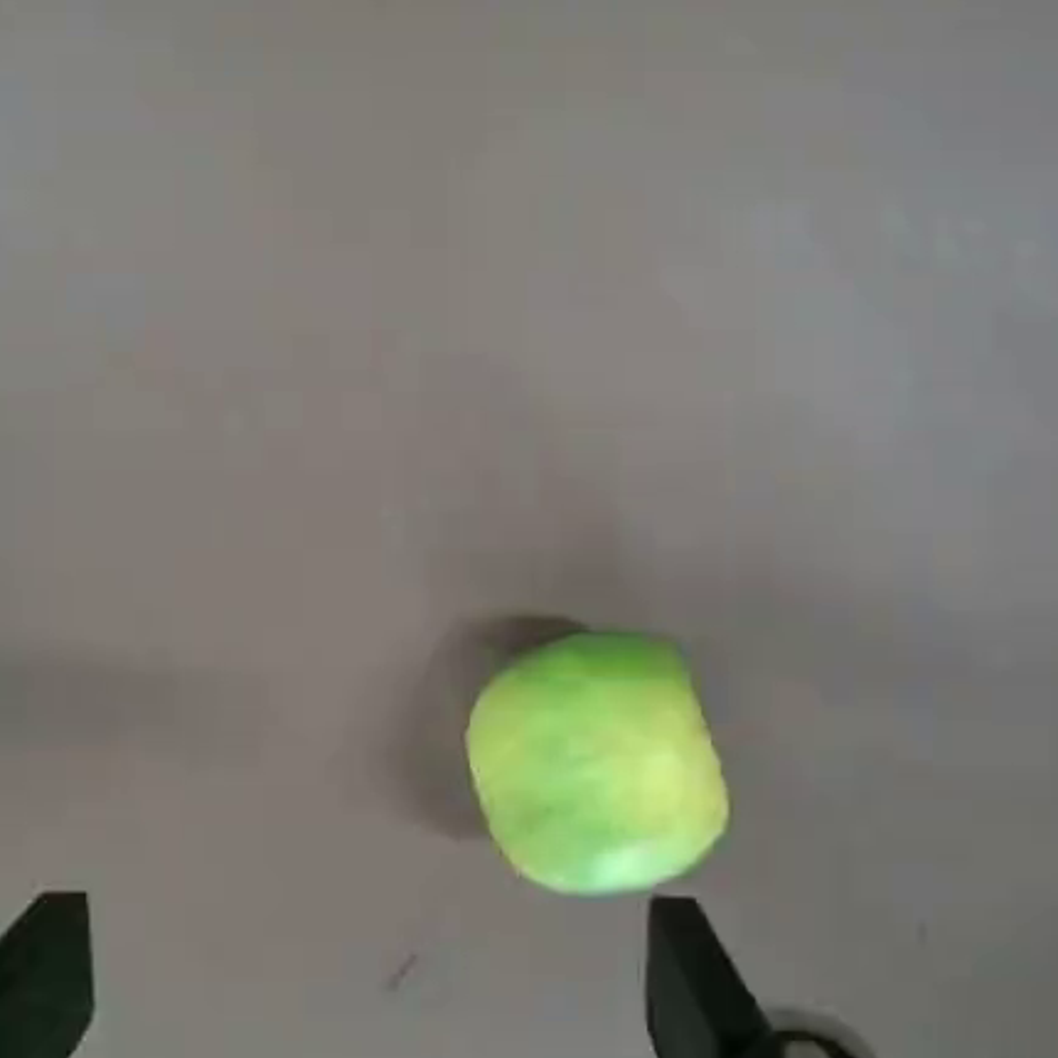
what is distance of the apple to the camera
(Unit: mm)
about 269 mm
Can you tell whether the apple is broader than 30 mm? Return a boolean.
true
